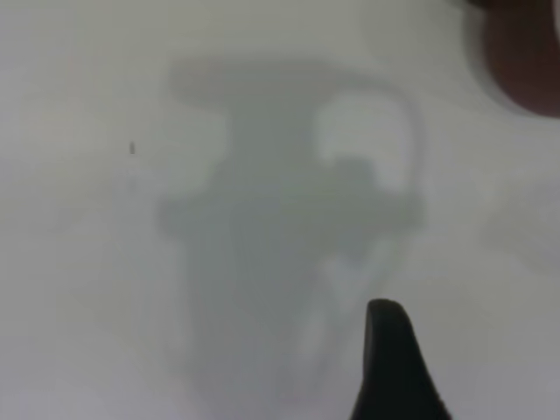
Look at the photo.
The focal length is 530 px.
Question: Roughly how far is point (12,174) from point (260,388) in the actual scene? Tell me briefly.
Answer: Looks like 8.1 inches.

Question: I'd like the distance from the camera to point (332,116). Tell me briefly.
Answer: About 12.8 inches from the camera.

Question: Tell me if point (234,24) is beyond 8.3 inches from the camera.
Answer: yep

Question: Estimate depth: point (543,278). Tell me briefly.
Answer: It's roughly 13.2 inches from the lens.

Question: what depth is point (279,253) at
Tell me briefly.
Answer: Close to 13.3 inches.

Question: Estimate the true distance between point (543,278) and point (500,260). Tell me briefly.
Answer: About 1.1 inches.

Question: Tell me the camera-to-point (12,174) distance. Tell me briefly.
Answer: It's about 13.2 inches away.

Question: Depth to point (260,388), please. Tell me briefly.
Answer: The depth is 13.8 inches.

